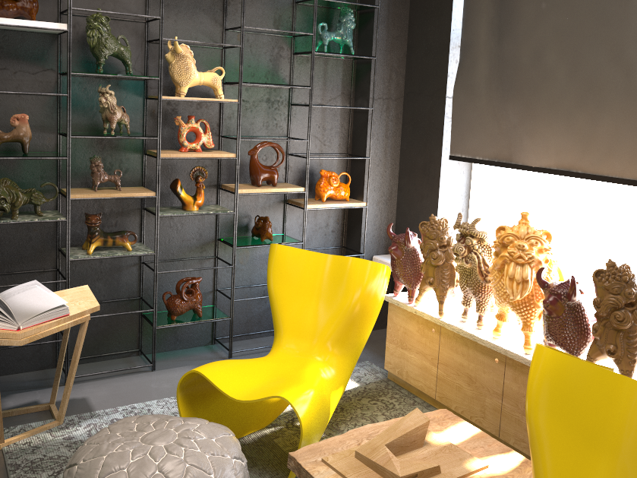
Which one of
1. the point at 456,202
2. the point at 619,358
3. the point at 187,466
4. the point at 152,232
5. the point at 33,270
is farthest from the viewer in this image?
the point at 456,202

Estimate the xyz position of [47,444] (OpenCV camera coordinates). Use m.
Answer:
(-1.25, 0.94, 3.15)

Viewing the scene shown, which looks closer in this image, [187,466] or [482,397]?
[187,466]

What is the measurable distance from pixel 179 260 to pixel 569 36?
8.62 ft

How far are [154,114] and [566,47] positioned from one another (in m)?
2.37

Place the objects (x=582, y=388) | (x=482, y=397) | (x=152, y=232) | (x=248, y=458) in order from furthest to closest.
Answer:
(x=152, y=232) → (x=482, y=397) → (x=248, y=458) → (x=582, y=388)

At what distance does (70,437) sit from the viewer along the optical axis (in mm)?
3226

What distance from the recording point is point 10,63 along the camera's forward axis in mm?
3521

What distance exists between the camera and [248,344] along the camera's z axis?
457 cm

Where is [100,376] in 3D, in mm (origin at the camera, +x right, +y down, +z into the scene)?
(-1263, 793, 3929)

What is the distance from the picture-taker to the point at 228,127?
14.0 ft

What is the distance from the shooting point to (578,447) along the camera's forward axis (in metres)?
2.11

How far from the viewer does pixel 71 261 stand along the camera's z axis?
3.92m

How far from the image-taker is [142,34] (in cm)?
386

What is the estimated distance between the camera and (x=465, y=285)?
349cm

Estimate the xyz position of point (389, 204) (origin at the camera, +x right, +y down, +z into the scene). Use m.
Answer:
(0.51, -0.25, 4.85)

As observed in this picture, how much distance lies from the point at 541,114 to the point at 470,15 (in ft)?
2.87

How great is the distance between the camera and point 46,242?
3822 mm

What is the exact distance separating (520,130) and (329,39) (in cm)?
136

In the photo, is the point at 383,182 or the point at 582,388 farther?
the point at 383,182

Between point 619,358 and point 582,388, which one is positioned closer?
point 582,388

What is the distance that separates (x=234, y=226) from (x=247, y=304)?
27.8 inches

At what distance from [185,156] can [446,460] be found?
2206mm
